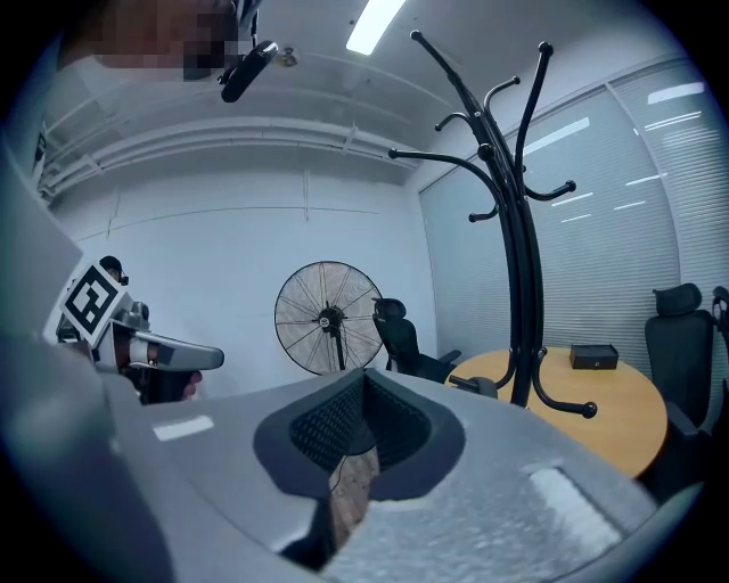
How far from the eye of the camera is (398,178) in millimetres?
2127

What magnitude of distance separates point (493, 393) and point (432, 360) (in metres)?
1.256

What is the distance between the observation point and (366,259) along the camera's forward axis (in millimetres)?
1825

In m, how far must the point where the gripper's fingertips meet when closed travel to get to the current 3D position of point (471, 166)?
0.348

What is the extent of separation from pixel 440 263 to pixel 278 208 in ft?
5.770

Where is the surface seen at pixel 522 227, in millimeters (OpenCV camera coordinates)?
(231, -89, 196)

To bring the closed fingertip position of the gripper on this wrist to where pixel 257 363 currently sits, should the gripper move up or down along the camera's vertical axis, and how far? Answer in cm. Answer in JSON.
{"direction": "down", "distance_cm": 65.0}

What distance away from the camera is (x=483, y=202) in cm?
122.4

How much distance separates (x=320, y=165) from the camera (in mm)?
1713

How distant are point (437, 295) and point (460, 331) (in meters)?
0.463

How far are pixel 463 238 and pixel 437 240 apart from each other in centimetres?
31.8

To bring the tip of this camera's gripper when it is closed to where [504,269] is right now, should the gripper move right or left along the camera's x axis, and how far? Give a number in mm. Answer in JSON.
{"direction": "right", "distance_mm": 1098}

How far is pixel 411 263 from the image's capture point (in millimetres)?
2010

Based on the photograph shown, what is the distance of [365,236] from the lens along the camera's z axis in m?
1.848

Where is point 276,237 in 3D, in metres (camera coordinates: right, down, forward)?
(-0.852, -0.474, 1.493)

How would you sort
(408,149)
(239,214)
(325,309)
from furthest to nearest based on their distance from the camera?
(408,149)
(239,214)
(325,309)

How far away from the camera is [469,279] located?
1453 millimetres

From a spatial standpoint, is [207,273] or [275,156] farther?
[275,156]

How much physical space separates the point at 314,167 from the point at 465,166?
78.26 inches

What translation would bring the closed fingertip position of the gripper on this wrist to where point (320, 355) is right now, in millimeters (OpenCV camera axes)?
(-299, 406, 986)

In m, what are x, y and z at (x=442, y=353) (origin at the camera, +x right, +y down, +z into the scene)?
(0.871, 0.757, 1.810)

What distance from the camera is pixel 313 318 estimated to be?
1.089 meters

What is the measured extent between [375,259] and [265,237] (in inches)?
44.44

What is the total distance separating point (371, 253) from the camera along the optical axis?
1856 mm

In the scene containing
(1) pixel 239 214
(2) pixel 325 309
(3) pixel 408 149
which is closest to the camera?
(2) pixel 325 309

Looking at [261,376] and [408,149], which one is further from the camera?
[408,149]
